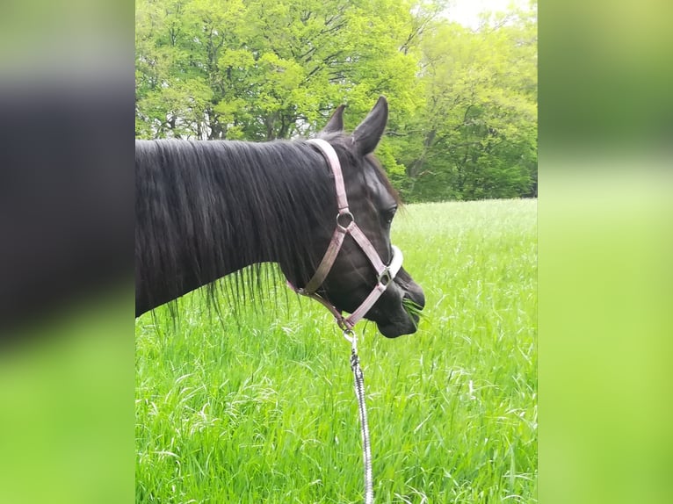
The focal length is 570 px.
Find the depth of the black horse near (x=267, y=218). (in metres)
1.51 m
